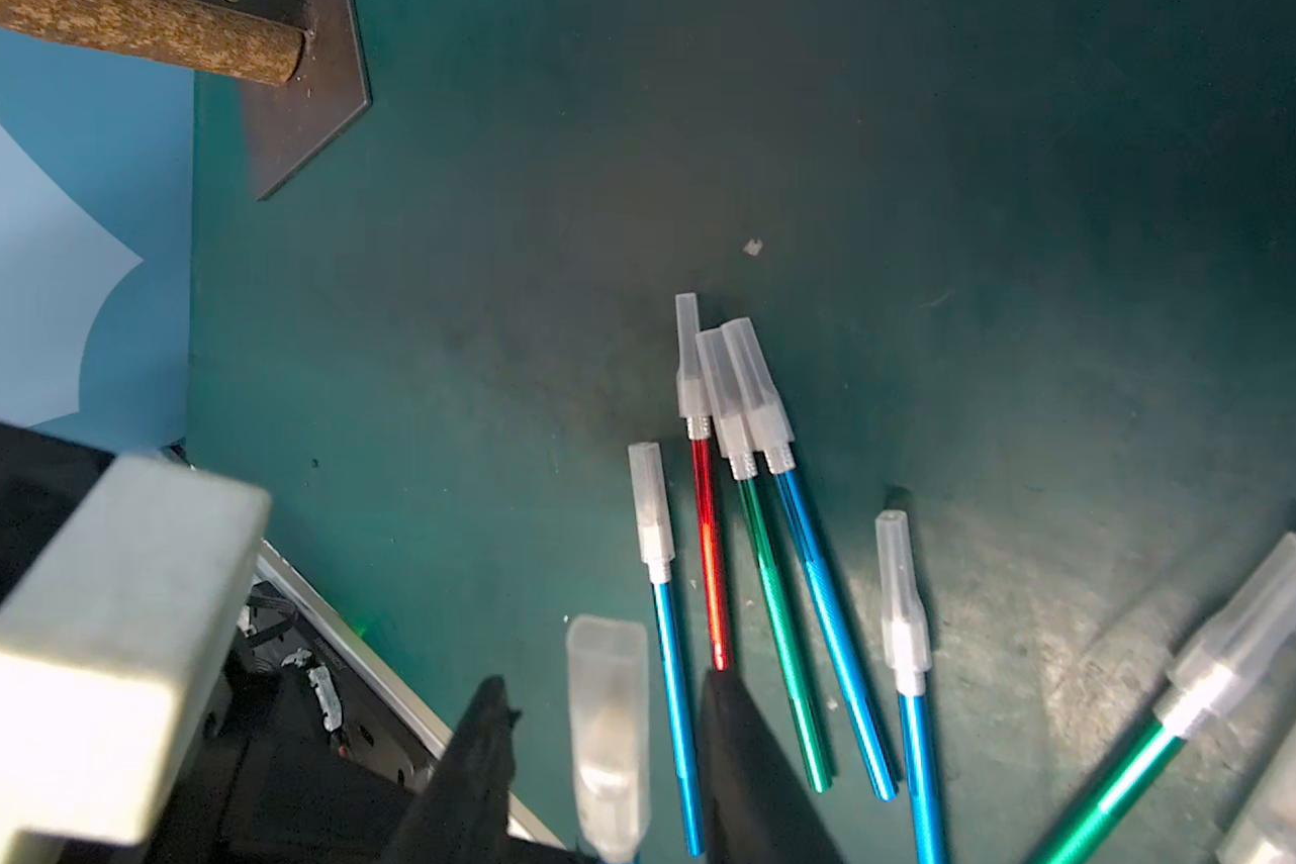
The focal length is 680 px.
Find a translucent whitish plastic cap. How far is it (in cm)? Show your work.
Location: (905, 619)
Endpoints: (886, 510), (915, 695)
Span in pixels = sqrt((915 - 886)**2 + (695 - 510)**2) = 187 px
Real span ~ 5.0 cm
Depth = focal length * real span / span in pixels = 680 * 5.0 / 187 = 18.2 cm
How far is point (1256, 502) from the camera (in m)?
0.15
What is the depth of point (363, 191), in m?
0.38
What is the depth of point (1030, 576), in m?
0.18
